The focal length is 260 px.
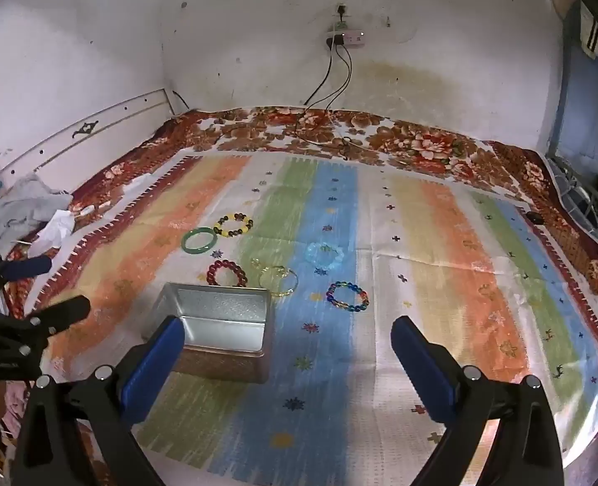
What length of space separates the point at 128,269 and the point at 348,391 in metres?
0.42

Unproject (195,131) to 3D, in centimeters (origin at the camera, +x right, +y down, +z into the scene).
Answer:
(-46.9, -51.8, 102.5)

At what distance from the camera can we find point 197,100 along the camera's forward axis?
1.19 m

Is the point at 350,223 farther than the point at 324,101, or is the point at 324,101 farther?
the point at 324,101

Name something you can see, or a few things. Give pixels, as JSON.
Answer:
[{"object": "yellow-and-dark bead bracelet", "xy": [234, 226]}, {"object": "red bead bracelet", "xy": [227, 273]}, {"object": "green bangle", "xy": [200, 240]}, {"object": "cloth", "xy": [414, 312]}, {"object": "light blue bead bracelet", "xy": [325, 253]}, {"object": "thin gold bangle", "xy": [279, 281]}]

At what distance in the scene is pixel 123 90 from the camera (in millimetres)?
858

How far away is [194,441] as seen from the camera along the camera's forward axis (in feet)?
0.61

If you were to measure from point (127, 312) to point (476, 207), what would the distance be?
0.90 m

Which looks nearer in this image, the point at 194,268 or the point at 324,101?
the point at 194,268

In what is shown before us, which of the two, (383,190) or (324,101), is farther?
(324,101)

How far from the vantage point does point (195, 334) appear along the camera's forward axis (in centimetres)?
31.9

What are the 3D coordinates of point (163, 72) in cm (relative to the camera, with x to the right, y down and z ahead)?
(-76.2, -99.1, 106.7)

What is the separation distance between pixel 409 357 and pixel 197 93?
1.52m

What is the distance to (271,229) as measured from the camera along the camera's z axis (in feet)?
1.69

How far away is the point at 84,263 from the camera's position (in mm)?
398

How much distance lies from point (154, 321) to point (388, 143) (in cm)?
98.6

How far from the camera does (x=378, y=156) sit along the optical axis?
872mm

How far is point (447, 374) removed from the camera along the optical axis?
0.221 feet
